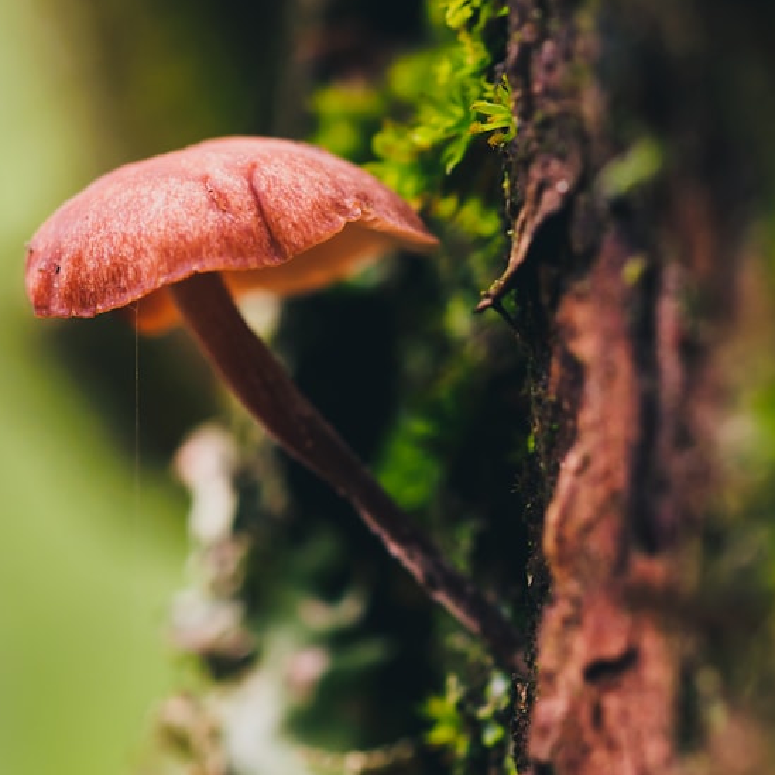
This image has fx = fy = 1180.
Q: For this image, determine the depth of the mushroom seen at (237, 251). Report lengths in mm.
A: About 42 mm.
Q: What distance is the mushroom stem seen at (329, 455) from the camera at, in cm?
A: About 4.8 cm.
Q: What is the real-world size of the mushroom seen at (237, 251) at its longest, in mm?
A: About 24 mm.
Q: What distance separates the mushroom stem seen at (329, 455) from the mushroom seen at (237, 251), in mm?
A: About 11 mm.
